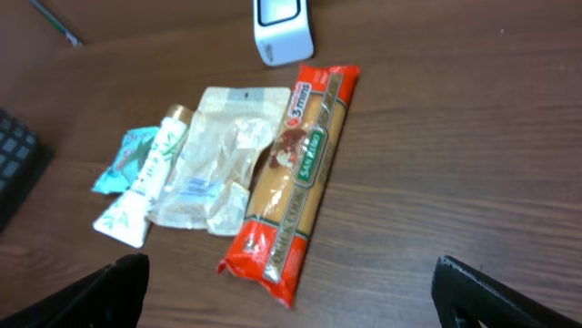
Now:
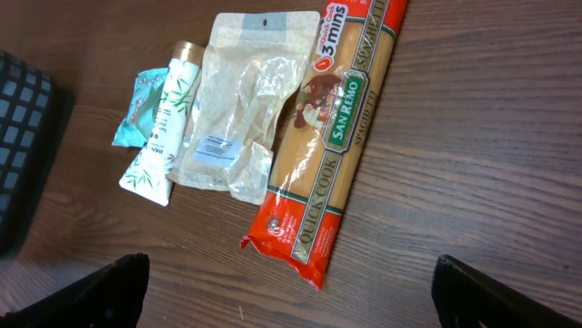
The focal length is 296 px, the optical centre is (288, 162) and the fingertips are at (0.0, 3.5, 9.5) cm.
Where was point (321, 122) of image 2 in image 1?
[292, 163]
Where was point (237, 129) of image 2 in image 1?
[219, 173]
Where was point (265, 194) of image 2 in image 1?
[241, 225]
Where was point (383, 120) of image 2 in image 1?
[339, 166]
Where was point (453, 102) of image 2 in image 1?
[389, 153]
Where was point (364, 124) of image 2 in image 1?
[325, 167]
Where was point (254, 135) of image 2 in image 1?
[233, 177]
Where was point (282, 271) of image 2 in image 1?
[253, 298]
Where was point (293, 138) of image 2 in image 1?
[268, 176]
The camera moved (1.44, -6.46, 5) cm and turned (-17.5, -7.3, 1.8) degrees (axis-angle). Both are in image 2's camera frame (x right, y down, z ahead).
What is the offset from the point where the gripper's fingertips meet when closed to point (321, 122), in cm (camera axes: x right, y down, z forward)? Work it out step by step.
In image 1: (292, 163)
Lens distortion: small
Without the rotation = (292, 163) rotated by (17.5, 7.3, -1.8) degrees = (330, 68)
Parallax in y = 68 - 122 = -54 px
Pixels from centre = 68 - 162 = -94 px
Depth = (focal length × move down - pixels from centre × move ahead) / parallax = (296 × (-6.46) - (-94) × 5) / (-54) = (-1912.16 - (-470)) / (-54) = -1442.16 / (-54) = 26.7 cm
Right of the camera = (x - centre x) × depth / focal length = (321 - 288) × 26.7 / 296 = 3.0 cm
Down from the camera = (y - centre y) × depth / focal length = (122 - 162) × 26.7 / 296 = -3.6 cm
Offset = (right, down, depth) - fingertips = (3.0, -3.6, 26.7) - (0.0, 3.5, 9.5) = (3.0, -7.1, 17.2) cm
Would the fingertips close on that exact spot? no
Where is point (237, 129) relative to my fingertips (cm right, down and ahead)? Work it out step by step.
In image 1: (219, 173)
Lens distortion: small
Without the rotation = (219, 173) rotated by (17.5, 7.3, -1.8) degrees = (255, 83)
Parallax in y = 83 - 129 = -46 px
Pixels from centre = 83 - 162 = -79 px
Depth = (focal length × move down - pixels from centre × move ahead) / parallax = (296 × (-6.46) - (-79) × 5) / (-46) = (-1912.16 - (-395)) / (-46) = -1517.16 / (-46) = 33.0 cm
Right of the camera = (x - centre x) × depth / focal length = (237 - 288) × 33.0 / 296 = -5.7 cm
Down from the camera = (y - centre y) × depth / focal length = (129 - 162) × 33.0 / 296 = -3.7 cm
Offset = (right, down, depth) - fingertips = (-5.7, -3.7, 33.0) - (0.0, 3.5, 9.5) = (-5.7, -7.2, 23.5) cm
Would the fingertips close on that exact spot? no
